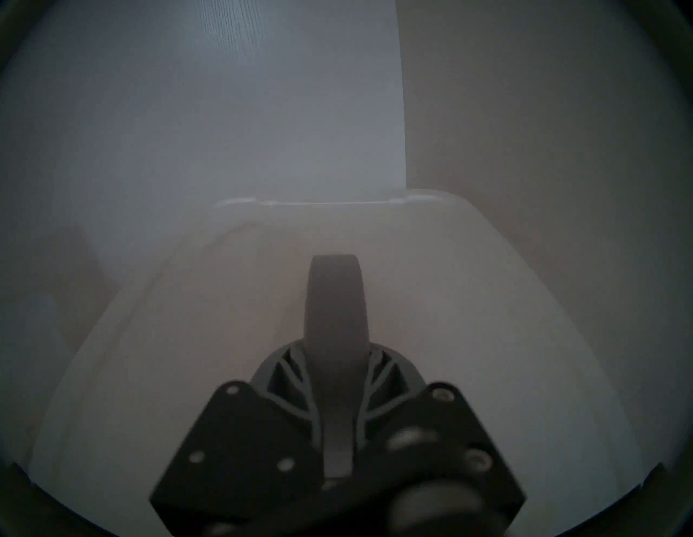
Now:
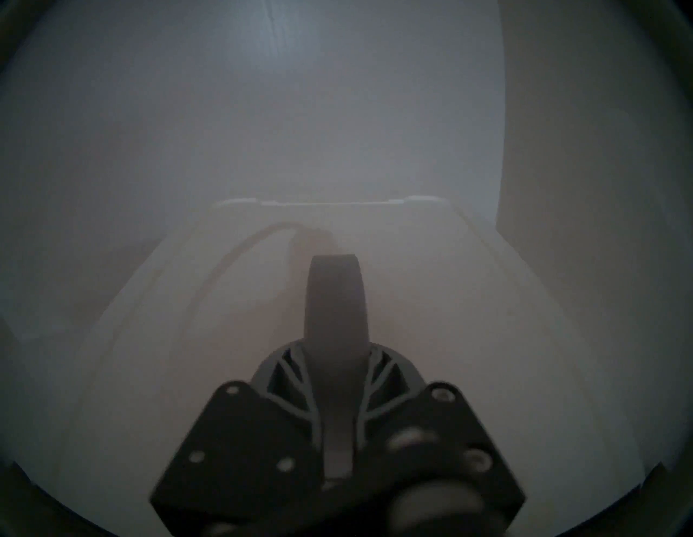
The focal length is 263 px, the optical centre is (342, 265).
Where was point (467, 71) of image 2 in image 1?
[359, 38]
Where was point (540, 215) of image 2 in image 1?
[442, 182]
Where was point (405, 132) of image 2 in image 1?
[297, 103]
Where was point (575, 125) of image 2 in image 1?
[464, 77]
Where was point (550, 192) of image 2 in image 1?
[448, 156]
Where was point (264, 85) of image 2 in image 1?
[149, 66]
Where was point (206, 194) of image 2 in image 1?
[100, 177]
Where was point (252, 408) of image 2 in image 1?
on the gripper
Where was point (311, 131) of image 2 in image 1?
[196, 106]
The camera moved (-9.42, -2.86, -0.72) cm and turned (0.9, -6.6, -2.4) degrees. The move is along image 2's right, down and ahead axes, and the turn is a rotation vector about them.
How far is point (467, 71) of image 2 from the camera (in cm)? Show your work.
Match in image 1: (359, 38)
Lens distortion: too large to triangulate
Depth ~ 30.2 cm
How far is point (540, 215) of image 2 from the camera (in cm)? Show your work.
Match in image 1: (442, 182)
Lens distortion: too large to triangulate
Depth ~ 32.2 cm
